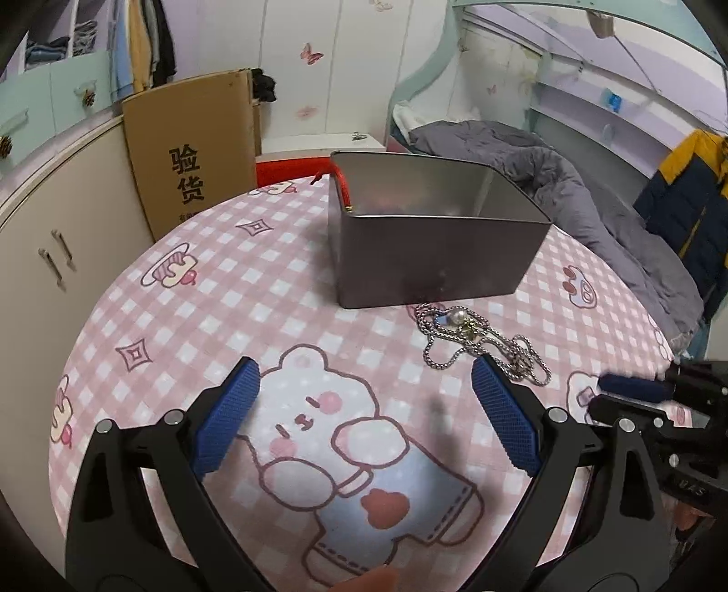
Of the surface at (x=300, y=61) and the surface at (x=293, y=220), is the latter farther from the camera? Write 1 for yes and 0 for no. 0
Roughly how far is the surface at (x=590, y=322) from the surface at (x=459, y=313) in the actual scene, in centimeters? Best guess: 13.5 centimeters.
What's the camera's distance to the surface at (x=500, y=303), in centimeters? About 19.4 centimeters.
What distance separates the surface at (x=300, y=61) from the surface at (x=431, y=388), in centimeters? 162.4 centimeters or so.
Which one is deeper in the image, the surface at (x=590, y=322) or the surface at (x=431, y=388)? The surface at (x=590, y=322) is further away.
